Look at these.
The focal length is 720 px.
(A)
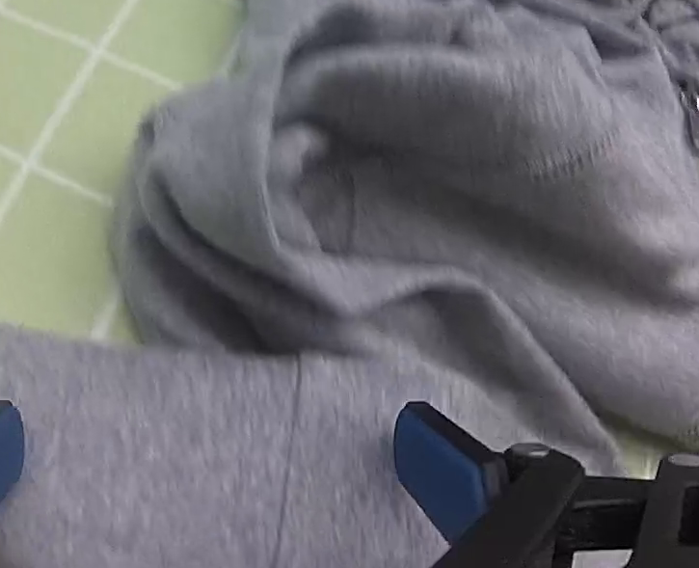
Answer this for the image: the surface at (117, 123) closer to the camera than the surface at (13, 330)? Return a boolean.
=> false
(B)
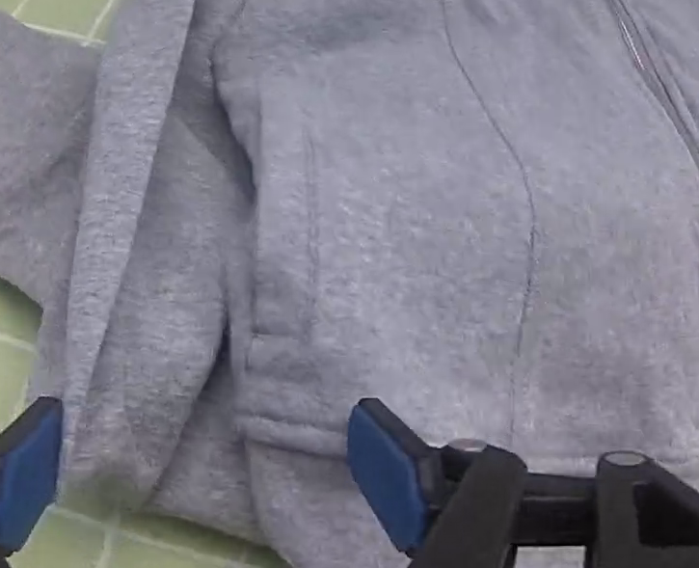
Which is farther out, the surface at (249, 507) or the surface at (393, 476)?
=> surface at (249, 507)
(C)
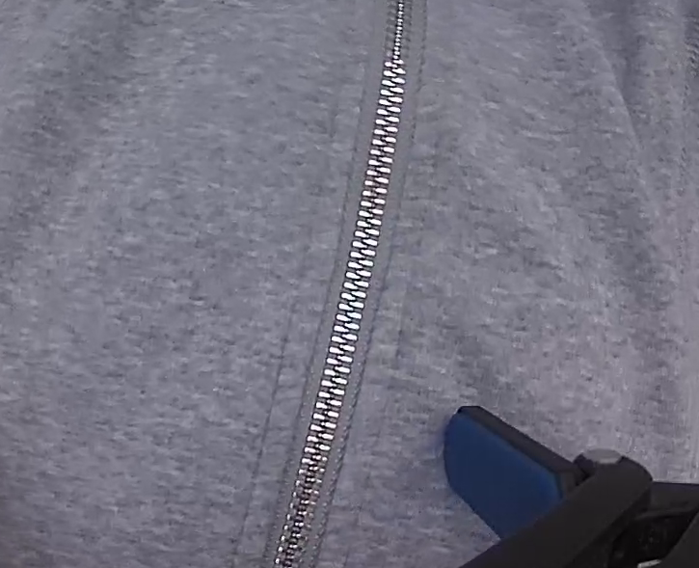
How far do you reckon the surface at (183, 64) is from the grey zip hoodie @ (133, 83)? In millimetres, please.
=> 13
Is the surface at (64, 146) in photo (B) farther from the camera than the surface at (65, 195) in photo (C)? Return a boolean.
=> true
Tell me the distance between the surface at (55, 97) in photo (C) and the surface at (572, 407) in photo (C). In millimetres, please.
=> 138
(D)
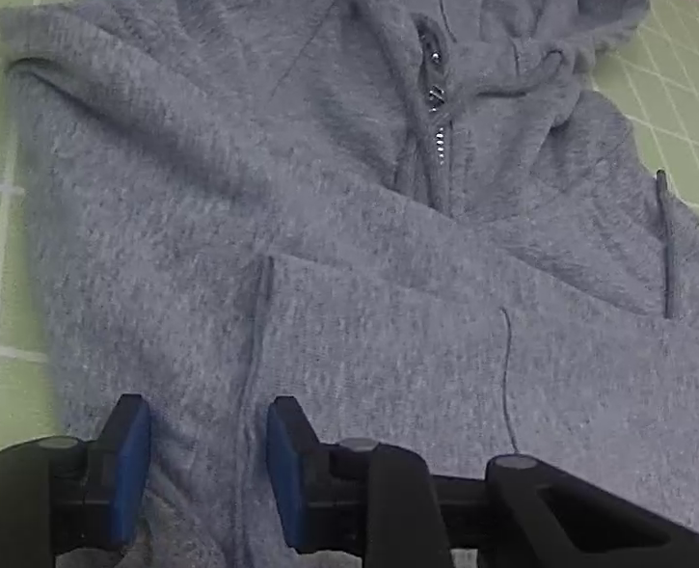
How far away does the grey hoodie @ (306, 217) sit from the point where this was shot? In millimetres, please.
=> 182
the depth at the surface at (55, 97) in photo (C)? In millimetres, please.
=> 152
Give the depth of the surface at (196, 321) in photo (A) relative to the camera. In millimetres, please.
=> 177
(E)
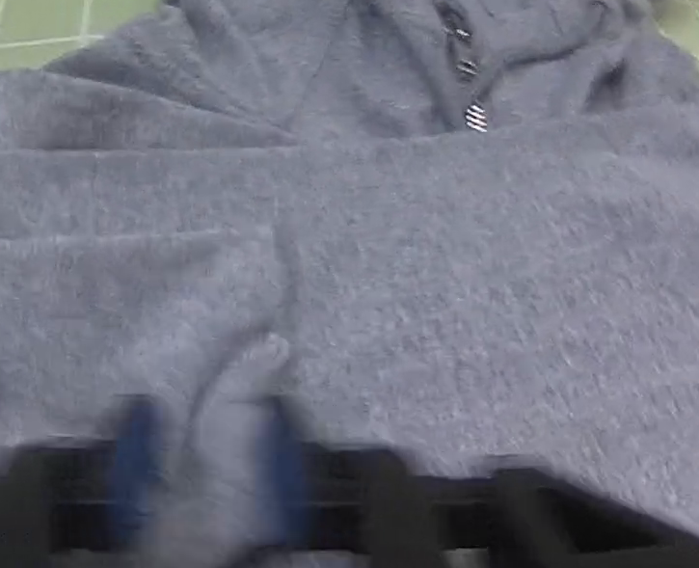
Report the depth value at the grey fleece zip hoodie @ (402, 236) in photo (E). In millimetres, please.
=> 197
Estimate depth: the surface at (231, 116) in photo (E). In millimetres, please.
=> 208
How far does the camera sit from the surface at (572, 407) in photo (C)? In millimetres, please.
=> 158
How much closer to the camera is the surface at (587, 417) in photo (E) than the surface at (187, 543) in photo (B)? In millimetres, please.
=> 28
